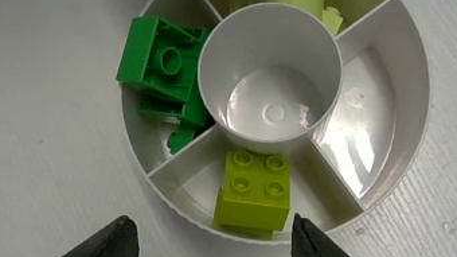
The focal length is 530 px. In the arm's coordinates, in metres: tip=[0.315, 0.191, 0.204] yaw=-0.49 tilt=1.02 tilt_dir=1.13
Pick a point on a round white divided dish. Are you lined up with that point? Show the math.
Round white divided dish: pixel (356, 151)
Going straight down, the gripper lands at: (239, 236)
Offset right in the image ≈ 0.065 m
Offset up in the image ≈ 0.053 m
Image right, in the arm's axes = (cos(yaw), sin(yaw)) = (cos(-0.49), sin(-0.49)) = (0.882, -0.471)
Image up, in the arm's axes = (-sin(yaw), cos(yaw)) = (0.471, 0.882)
Move = offset right × image right + offset up × image up = 0.065 × (0.882, -0.471) + 0.053 × (0.471, 0.882) = (0.082, 0.016) m
New position = tip + move = (0.315, 0.191) + (0.082, 0.016) = (0.397, 0.207) m
Distance to move = √(0.082² + 0.016²) = 0.084 m
Lined up (within 0.02 m)? 0.084 ≥ 0.02, so no
